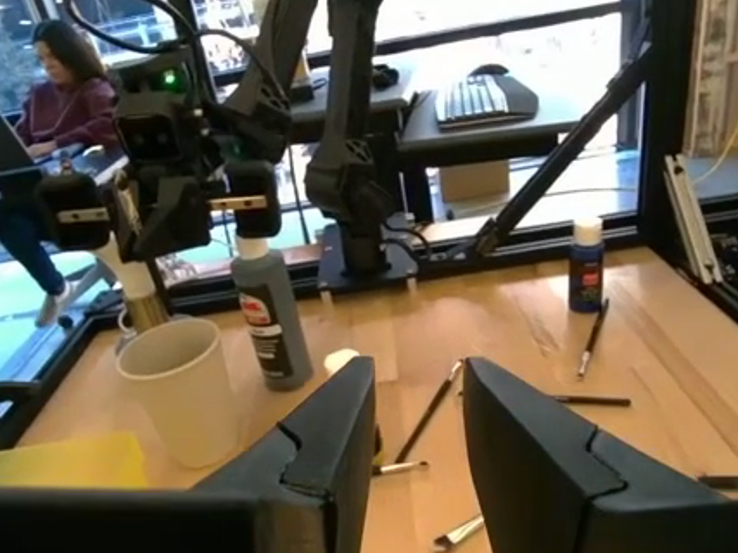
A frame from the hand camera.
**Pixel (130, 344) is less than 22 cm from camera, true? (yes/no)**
No

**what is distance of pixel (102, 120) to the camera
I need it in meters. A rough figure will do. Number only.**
2.34

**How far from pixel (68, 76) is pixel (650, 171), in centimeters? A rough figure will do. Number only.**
254

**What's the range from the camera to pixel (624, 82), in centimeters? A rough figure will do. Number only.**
61

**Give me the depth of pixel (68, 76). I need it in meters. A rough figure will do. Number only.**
2.44

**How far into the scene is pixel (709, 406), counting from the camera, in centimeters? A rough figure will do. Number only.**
45

